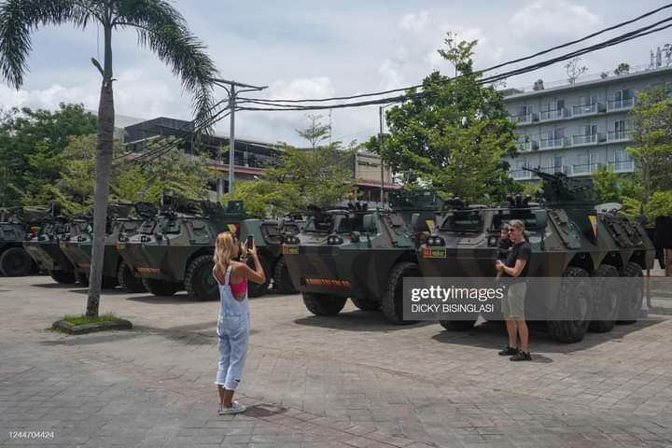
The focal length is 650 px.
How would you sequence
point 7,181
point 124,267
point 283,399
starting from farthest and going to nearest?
point 7,181 > point 124,267 > point 283,399

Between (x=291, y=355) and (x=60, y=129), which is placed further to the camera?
(x=60, y=129)

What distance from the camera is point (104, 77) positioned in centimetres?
1052

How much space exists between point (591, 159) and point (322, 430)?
1803 inches

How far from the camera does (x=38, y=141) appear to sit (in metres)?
33.0

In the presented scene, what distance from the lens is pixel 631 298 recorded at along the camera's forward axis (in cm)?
1072

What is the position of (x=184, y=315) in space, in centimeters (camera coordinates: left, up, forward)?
(282, -169, 1217)

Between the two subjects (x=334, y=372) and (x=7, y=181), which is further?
(x=7, y=181)

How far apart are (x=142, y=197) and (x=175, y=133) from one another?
10.5 metres

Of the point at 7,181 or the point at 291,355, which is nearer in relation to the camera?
the point at 291,355

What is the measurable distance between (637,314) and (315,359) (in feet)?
20.5

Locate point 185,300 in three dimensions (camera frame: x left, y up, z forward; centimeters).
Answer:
(340, -171, 1476)

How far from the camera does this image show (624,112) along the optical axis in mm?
44156

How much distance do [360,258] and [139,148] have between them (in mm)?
26918

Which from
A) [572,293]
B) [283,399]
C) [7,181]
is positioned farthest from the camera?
[7,181]

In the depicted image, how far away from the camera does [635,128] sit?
80.3 ft

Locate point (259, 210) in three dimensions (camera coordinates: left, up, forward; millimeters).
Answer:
(3079, 548, 26516)

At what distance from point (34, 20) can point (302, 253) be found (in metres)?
5.65

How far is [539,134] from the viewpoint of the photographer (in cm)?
4944

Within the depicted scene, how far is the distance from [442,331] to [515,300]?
2.52 m

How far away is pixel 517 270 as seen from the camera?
25.0ft

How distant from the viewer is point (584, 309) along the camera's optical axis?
898 centimetres

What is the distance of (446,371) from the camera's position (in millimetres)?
7324
